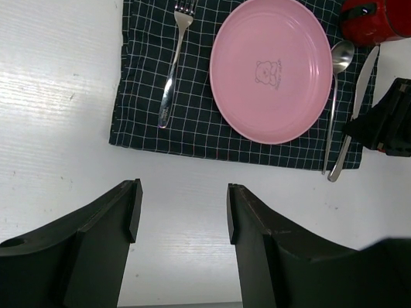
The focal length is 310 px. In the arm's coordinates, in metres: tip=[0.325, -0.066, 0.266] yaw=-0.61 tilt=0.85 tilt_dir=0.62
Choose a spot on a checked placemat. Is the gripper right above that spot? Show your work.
Checked placemat: pixel (140, 59)
Where the gripper would land: (119, 149)
Error right in the image ≈ 0.024 m
Error up in the image ≈ 0.110 m
Image right, in the arm's axes = (cos(yaw), sin(yaw)) = (cos(-0.61), sin(-0.61)) = (0.820, -0.573)
Image up, in the arm's axes = (-sin(yaw), cos(yaw)) = (0.573, 0.820)
Move = error right × image right + error up × image up = 0.024 × (0.820, -0.573) + 0.110 × (0.573, 0.820) = (0.083, 0.076) m
New position = tip + move = (0.325, -0.066) + (0.083, 0.076) = (0.408, 0.010) m
Length of the move = √(0.083² + 0.076²) = 0.113 m
Lined up (within 0.02 m)? 0.113 ≥ 0.02, so no
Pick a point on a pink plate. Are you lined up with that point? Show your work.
Pink plate: pixel (270, 67)
Where the gripper would land: (119, 149)
Error right in the image ≈ 0.208 m
Error up in the image ≈ 0.113 m
Image right, in the arm's axes = (cos(yaw), sin(yaw)) = (cos(-0.61), sin(-0.61)) = (0.820, -0.573)
Image up, in the arm's axes = (-sin(yaw), cos(yaw)) = (0.573, 0.820)
Move = error right × image right + error up × image up = 0.208 × (0.820, -0.573) + 0.113 × (0.573, 0.820) = (0.235, -0.027) m
New position = tip + move = (0.325, -0.066) + (0.235, -0.027) = (0.560, -0.093) m
Length of the move = √(0.235² + (-0.027)²) = 0.237 m
Lined up (within 0.02 m)? 0.237 ≥ 0.02, so no
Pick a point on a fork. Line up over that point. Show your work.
Fork: pixel (184, 21)
Where the gripper would land: (119, 149)
Error right in the image ≈ 0.080 m
Error up in the image ≈ 0.162 m
Image right, in the arm's axes = (cos(yaw), sin(yaw)) = (cos(-0.61), sin(-0.61)) = (0.820, -0.573)
Image up, in the arm's axes = (-sin(yaw), cos(yaw)) = (0.573, 0.820)
Move = error right × image right + error up × image up = 0.080 × (0.820, -0.573) + 0.162 × (0.573, 0.820) = (0.158, 0.087) m
New position = tip + move = (0.325, -0.066) + (0.158, 0.087) = (0.483, 0.021) m
Length of the move = √(0.158² + 0.087²) = 0.180 m
Lined up to begin with (within 0.02 m)? 0.180 ≥ 0.02, so no
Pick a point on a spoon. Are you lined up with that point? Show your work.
Spoon: pixel (336, 83)
Where the gripper would land: (119, 149)
Error right in the image ≈ 0.327 m
Error up in the image ≈ 0.098 m
Image right, in the arm's axes = (cos(yaw), sin(yaw)) = (cos(-0.61), sin(-0.61)) = (0.820, -0.573)
Image up, in the arm's axes = (-sin(yaw), cos(yaw)) = (0.573, 0.820)
Move = error right × image right + error up × image up = 0.327 × (0.820, -0.573) + 0.098 × (0.573, 0.820) = (0.324, -0.107) m
New position = tip + move = (0.325, -0.066) + (0.324, -0.107) = (0.649, -0.173) m
Length of the move = √(0.324² + (-0.107)²) = 0.341 m
Lined up (within 0.02 m)? 0.341 ≥ 0.02, so no
